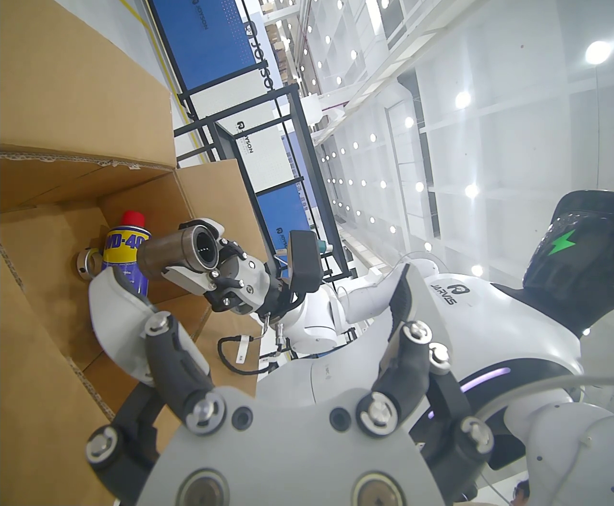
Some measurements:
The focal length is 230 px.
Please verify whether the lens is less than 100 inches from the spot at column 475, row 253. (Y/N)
N
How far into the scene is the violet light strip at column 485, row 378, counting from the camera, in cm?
about 32.0 centimeters
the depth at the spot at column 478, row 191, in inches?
about 177.9 inches
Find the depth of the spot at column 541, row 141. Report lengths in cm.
about 344.9 centimeters
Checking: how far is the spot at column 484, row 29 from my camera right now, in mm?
about 3449 millimeters
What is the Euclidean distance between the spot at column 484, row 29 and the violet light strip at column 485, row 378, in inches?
about 218.2 inches
